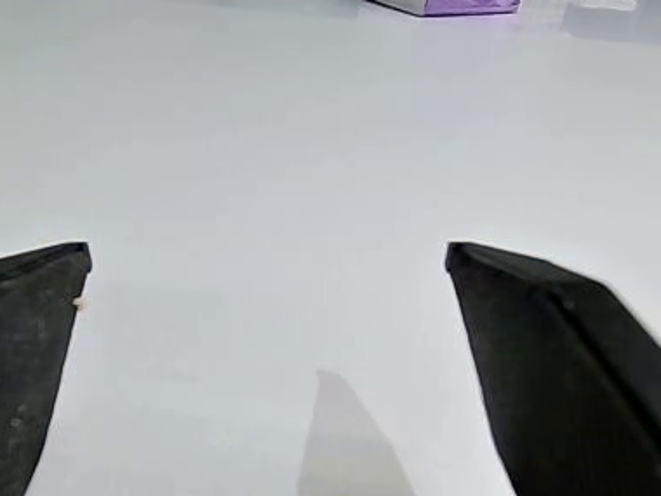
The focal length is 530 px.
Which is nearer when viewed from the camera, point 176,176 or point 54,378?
point 54,378

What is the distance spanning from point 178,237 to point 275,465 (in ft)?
0.25

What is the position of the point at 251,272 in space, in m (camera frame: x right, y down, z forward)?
(-0.022, 0.007, 0.142)

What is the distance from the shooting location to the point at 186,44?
0.31 metres

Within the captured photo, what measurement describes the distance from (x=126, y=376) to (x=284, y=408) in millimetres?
33

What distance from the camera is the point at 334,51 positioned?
323 mm

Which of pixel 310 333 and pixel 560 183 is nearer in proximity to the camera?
pixel 310 333

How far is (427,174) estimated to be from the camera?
19.9cm

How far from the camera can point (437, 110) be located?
0.25 meters

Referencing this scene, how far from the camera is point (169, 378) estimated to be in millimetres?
109

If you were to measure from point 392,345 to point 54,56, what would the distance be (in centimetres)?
24.5

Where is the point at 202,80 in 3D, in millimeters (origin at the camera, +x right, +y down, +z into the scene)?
(-65, -84, 259)

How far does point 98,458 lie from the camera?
9.2 cm

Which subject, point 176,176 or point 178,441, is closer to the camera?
point 178,441

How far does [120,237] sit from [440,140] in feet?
0.46

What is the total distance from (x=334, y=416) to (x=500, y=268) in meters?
0.05

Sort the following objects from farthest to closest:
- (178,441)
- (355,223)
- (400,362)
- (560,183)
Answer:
1. (560,183)
2. (355,223)
3. (400,362)
4. (178,441)

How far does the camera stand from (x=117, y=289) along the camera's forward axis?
0.13 meters

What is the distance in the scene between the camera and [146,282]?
13.3cm

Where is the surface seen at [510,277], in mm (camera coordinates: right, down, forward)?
(26, 4, 80)

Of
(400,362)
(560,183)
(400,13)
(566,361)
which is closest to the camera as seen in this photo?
(566,361)

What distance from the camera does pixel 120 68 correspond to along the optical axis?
0.26 meters
